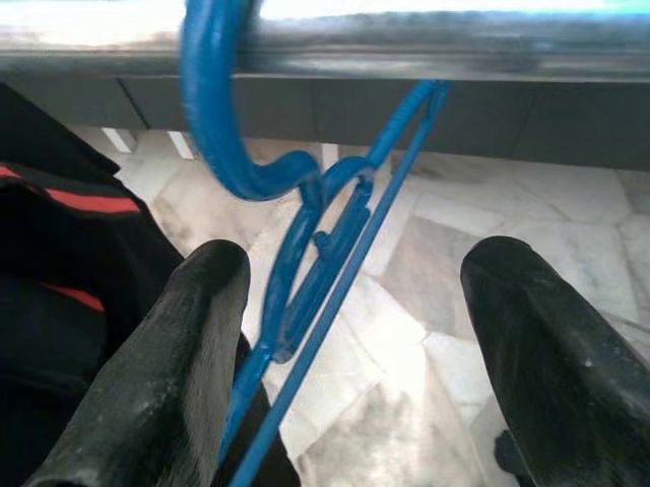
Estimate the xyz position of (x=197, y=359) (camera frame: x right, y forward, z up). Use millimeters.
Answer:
(-20, 63, -18)

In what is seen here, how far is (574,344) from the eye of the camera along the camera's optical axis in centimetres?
6.2

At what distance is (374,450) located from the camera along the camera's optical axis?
2.350 feet

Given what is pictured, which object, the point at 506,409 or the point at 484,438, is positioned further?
the point at 484,438

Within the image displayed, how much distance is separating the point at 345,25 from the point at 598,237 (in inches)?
38.85

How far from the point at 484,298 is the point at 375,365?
2.393ft

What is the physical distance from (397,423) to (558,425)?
0.74m

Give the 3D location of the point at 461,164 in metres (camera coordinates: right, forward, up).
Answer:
(0.313, 0.959, 0.191)

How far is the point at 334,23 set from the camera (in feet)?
0.22

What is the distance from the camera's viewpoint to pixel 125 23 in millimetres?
79

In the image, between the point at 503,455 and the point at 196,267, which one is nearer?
the point at 196,267

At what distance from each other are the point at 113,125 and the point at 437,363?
83.9cm

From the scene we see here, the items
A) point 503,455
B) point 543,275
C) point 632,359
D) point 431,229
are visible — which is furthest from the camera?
point 431,229

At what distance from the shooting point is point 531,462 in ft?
0.23

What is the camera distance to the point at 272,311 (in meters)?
0.14

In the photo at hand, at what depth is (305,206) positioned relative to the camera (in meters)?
0.13

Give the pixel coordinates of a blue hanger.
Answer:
[305, 274]

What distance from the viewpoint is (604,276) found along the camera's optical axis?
2.737 feet
